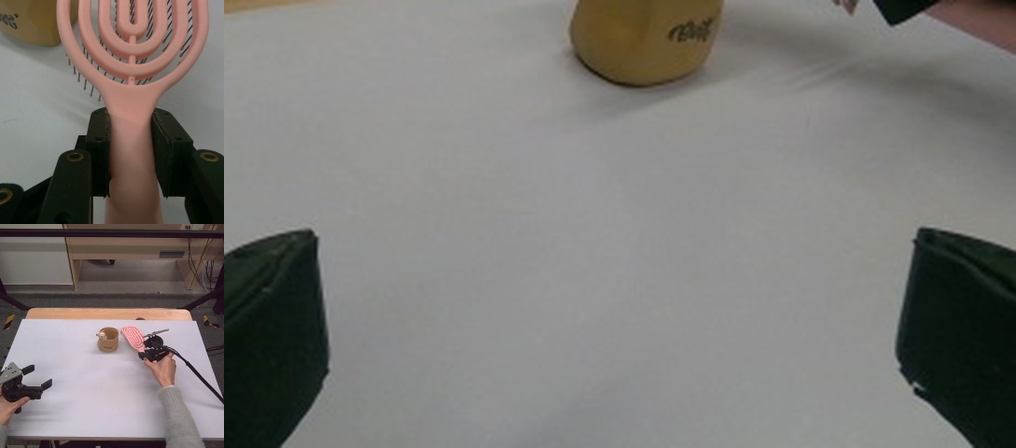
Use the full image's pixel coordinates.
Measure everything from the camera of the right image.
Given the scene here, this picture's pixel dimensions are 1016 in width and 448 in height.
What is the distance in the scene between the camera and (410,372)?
174 mm

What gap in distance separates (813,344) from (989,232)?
131 mm

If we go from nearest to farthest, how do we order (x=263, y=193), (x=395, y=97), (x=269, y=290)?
(x=269, y=290) < (x=263, y=193) < (x=395, y=97)

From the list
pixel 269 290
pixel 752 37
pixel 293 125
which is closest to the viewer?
pixel 269 290

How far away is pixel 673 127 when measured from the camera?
311 millimetres

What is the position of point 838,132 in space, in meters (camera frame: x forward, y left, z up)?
(0.339, -0.117, 0.049)

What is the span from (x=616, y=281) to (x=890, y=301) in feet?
0.352

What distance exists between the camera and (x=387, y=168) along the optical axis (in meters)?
0.243

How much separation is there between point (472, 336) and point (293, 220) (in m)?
0.085

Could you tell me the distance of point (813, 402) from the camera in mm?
197

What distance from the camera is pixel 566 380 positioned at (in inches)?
7.23

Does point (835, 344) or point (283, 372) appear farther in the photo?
point (835, 344)

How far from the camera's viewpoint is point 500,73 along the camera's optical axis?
0.322 metres

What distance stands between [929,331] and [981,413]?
12 millimetres

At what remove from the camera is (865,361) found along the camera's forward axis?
21.6 cm

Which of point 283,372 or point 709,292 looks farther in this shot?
point 709,292

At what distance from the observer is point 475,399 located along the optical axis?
172 millimetres

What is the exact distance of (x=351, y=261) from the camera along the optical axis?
20.1 centimetres

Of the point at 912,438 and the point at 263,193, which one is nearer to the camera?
the point at 912,438

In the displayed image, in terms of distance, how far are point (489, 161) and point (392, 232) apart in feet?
0.199

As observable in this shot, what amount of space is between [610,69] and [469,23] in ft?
0.344

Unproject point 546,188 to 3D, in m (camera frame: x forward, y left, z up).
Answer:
(0.254, 0.032, 0.015)

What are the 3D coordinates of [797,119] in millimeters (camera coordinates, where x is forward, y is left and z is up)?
(342, -96, 58)
